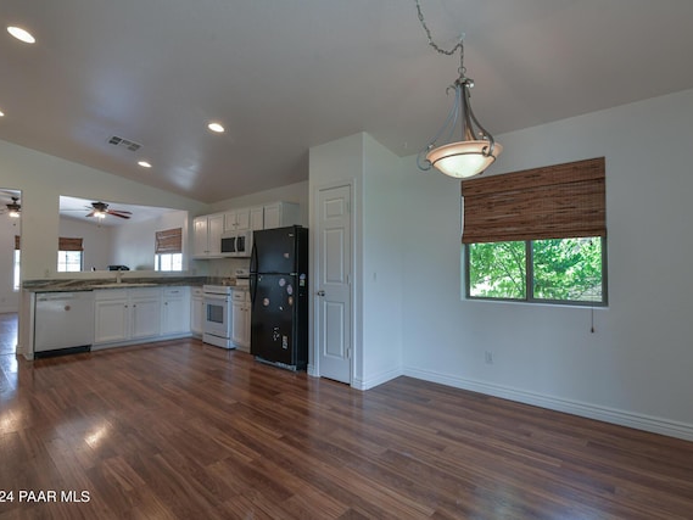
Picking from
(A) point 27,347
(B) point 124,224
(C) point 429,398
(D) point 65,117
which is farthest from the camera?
(B) point 124,224

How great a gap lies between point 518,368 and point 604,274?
1108 millimetres

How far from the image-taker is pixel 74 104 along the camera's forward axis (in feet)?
12.4

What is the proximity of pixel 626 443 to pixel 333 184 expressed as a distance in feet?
10.9

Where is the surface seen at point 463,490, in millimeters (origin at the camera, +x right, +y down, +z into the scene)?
(657, 1286, 1987)

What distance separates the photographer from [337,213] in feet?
12.8

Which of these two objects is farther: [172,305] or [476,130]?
[172,305]

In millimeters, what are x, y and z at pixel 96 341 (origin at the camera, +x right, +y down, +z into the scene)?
(-3635, 1192, 5377)

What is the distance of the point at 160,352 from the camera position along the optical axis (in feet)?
17.2

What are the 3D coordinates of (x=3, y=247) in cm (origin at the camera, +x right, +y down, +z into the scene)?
(-853, -30, 924)

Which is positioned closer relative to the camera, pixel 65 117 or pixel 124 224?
pixel 65 117

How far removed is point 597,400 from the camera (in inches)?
113

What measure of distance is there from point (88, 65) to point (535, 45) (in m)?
3.47

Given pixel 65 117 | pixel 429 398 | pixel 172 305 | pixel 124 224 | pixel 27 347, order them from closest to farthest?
pixel 429 398
pixel 65 117
pixel 27 347
pixel 172 305
pixel 124 224

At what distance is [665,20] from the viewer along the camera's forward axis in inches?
78.3

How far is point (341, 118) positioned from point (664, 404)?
3525mm

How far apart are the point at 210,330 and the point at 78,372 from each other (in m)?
1.78

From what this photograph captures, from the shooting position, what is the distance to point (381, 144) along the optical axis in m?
3.88

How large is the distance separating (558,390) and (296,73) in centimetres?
344

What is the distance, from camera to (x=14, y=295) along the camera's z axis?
9.47 m

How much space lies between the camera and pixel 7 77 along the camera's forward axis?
11.3ft

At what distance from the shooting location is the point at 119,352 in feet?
17.3

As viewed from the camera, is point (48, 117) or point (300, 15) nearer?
point (300, 15)
